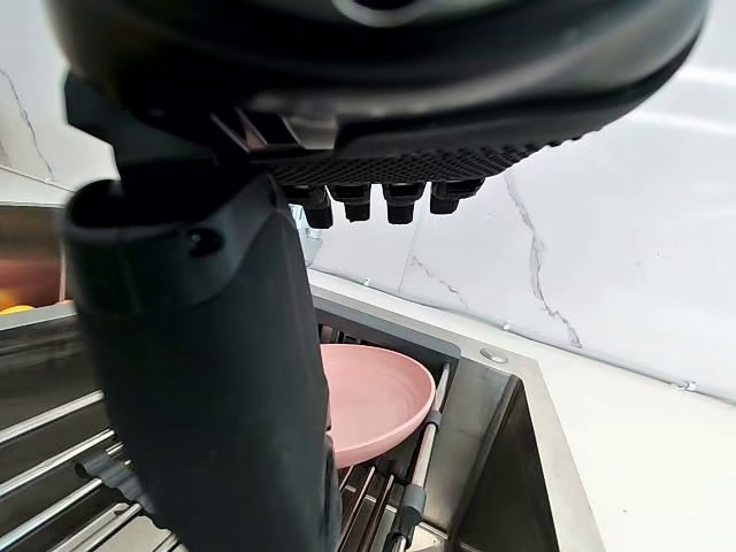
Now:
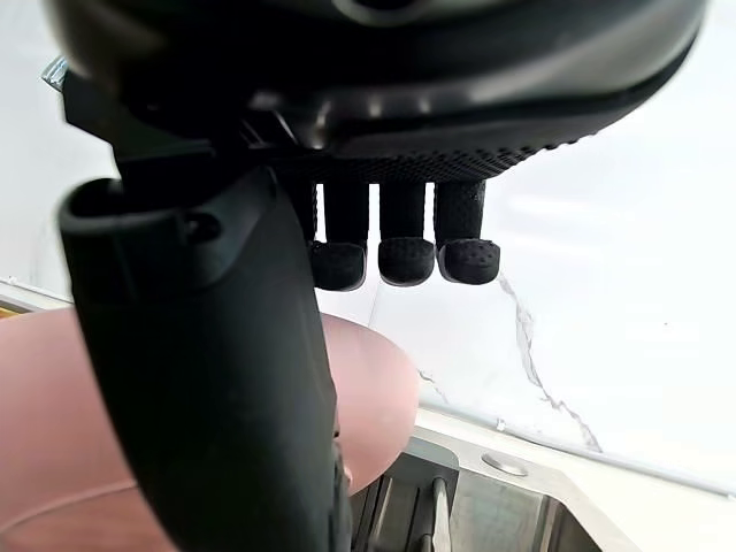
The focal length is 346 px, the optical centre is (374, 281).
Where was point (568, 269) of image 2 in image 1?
[582, 207]
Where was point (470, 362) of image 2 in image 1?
[489, 280]
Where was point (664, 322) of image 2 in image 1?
[657, 254]
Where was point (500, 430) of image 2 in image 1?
[506, 329]
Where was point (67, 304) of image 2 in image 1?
hidden
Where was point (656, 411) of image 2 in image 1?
[632, 322]
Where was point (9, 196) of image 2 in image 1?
hidden
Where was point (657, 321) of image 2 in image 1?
[651, 253]
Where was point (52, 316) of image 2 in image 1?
hidden
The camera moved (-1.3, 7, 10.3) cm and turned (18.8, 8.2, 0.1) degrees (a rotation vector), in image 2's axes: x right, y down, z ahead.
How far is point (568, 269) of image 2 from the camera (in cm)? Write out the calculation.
Same point in image 1: (582, 207)
Lens distortion: small
Corrected for the turn = (582, 207) rotated by (-18.8, -8.2, -0.1) degrees = (517, 323)
Disparity in y = 323 - 269 = 54 px
Pixels from centre = 323 - 281 = 42 px
Depth = (focal length × move down - pixels from centre × move ahead) / disparity = (346 × 7 - 42 × 10.3) / 54 = (2422 - 432.6) / 54 = 1989.4 / 54 = 36.8 cm
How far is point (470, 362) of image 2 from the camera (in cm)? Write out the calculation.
Same point in image 1: (489, 280)
Lens distortion: small
Corrected for the turn = (489, 280) rotated by (-18.8, -8.2, -0.1) degrees = (440, 396)
Disparity in y = 396 - 362 = 34 px
Pixels from centre = 396 - 281 = 115 px
Depth = (focal length × move down - pixels from centre × move ahead) / disparity = (346 × 7 - 115 × 10.3) / 34 = (2422 - 1184.5) / 34 = 1237.5 / 34 = 36.4 cm
